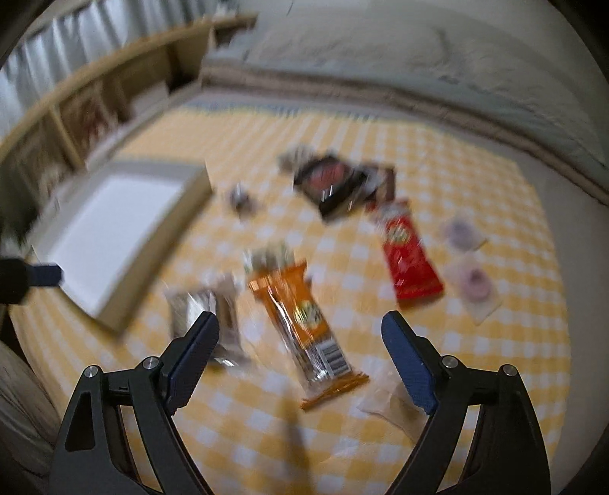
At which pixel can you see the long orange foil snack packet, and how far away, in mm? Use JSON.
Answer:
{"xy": [305, 328], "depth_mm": 183}

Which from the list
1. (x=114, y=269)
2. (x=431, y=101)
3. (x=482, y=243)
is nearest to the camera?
(x=482, y=243)

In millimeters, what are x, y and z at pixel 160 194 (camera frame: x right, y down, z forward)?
(-240, -97, 349)

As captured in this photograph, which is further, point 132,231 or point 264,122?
point 264,122

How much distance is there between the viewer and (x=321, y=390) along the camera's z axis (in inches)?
6.35

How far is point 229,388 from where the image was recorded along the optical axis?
0.584ft

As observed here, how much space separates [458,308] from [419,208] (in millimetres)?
142

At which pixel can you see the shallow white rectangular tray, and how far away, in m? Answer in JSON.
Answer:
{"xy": [114, 232], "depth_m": 0.304}

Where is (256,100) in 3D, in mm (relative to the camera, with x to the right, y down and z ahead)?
(-132, -458, 610)

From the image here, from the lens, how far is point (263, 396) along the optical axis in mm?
174

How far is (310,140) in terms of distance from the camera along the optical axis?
398mm

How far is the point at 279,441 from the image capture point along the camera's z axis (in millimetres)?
148

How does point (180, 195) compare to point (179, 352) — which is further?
point (180, 195)

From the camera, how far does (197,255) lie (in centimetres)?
27.3

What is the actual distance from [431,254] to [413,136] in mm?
270

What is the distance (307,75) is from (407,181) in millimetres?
507

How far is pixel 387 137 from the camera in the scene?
0.383 m

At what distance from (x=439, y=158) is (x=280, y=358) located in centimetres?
39.6

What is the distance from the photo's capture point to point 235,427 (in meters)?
0.156
